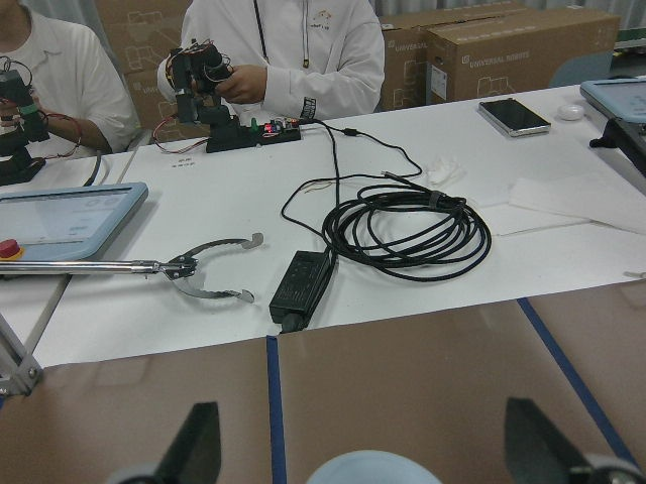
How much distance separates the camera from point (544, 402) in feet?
1.162

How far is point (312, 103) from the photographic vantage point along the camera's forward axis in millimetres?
1143

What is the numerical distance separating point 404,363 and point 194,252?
375 millimetres

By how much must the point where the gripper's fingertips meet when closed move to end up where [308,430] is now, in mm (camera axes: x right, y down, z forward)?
(-24, 86, 197)

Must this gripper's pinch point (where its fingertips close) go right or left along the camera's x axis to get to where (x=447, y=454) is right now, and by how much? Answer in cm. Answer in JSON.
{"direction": "right", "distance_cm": 7.5}

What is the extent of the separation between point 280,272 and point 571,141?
1.900ft

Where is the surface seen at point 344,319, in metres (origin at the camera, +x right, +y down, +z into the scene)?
(0.023, 0.091, 0.552)

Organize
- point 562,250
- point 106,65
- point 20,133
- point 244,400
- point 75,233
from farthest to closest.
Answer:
1. point 106,65
2. point 20,133
3. point 75,233
4. point 562,250
5. point 244,400

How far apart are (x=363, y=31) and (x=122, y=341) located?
3.242ft

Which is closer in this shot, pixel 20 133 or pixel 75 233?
pixel 75 233

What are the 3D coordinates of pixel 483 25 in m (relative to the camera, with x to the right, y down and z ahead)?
(0.844, -1.151, 2.490)

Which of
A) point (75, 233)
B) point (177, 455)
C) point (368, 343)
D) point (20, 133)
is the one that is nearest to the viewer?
point (177, 455)

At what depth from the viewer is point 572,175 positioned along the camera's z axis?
0.739 metres

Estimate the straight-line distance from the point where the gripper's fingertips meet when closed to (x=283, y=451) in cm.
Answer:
21.4

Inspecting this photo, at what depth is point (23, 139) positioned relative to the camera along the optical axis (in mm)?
944

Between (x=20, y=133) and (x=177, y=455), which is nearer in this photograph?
(x=177, y=455)

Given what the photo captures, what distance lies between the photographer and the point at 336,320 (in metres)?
0.551

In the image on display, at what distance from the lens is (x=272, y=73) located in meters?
1.108

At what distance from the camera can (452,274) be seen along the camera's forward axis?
0.585m

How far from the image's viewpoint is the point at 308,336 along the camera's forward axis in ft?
1.412

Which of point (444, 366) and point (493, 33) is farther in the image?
point (493, 33)

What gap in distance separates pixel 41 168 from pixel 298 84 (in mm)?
594

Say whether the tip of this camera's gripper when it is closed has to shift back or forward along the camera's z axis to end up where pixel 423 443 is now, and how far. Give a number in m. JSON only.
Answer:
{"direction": "forward", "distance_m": 0.179}

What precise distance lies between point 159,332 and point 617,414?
0.468 metres

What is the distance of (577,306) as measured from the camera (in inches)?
16.76

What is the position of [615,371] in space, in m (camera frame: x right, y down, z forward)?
(0.229, 0.102, 0.369)

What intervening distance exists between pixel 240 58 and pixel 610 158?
874mm
